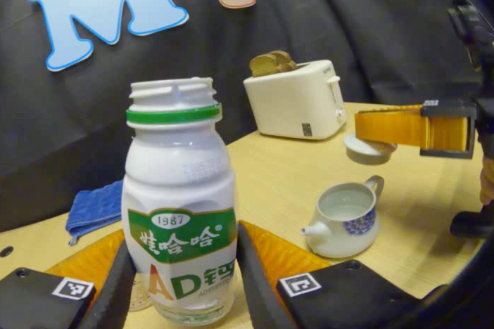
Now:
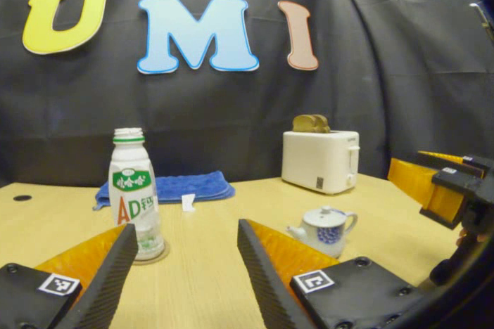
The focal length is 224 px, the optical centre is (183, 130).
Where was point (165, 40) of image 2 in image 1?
[68, 25]
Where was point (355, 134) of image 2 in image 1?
[327, 63]
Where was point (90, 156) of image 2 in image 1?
[43, 183]
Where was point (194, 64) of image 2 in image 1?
[111, 38]
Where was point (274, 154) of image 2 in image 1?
[241, 106]
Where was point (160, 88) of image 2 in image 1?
[82, 80]
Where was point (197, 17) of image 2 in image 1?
out of view
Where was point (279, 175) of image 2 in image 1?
[255, 129]
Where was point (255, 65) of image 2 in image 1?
[184, 17]
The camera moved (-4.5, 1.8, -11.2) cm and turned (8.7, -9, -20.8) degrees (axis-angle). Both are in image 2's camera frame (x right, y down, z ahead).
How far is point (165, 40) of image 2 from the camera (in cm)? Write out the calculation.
Match in image 1: (68, 25)
Lens distortion: too large to triangulate
Depth by eye ≈ 62.9 cm
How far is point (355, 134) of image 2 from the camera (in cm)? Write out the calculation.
Match in image 1: (327, 63)
Lens distortion: too large to triangulate
Depth by eye ≈ 45.1 cm
